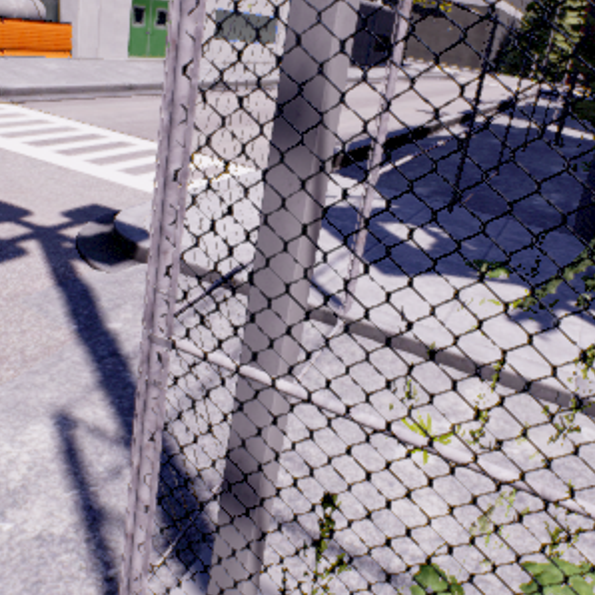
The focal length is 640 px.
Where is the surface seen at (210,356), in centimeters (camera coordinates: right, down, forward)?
(-31, 19, 231)

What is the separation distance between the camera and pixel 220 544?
9.61ft

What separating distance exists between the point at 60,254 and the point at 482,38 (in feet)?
259

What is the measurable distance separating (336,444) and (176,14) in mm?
3205

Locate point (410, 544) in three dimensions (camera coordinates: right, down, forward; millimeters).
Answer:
(639, 1356, 3748)

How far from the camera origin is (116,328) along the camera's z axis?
5.52 meters

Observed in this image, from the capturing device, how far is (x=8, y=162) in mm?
9803

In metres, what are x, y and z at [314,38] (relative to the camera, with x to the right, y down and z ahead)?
(0.06, -0.86, 2.02)

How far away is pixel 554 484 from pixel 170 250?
3388mm

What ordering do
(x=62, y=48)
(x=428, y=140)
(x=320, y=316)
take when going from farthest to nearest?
(x=62, y=48) → (x=428, y=140) → (x=320, y=316)

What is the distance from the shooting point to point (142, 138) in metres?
12.9

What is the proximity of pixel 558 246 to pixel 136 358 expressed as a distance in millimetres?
6652

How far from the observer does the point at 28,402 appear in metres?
4.43

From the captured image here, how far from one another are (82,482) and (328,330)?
277 cm

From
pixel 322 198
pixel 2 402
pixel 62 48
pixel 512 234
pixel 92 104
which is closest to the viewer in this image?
pixel 322 198

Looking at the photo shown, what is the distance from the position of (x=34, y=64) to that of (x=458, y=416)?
65.6ft

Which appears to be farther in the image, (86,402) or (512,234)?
(512,234)

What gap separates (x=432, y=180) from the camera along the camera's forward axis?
1314cm

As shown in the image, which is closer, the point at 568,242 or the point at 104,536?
the point at 104,536

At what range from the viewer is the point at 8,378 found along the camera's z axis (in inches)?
188

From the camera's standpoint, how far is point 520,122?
2814cm

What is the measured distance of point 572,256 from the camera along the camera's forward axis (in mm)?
8878

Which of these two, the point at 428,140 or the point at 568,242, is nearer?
the point at 568,242
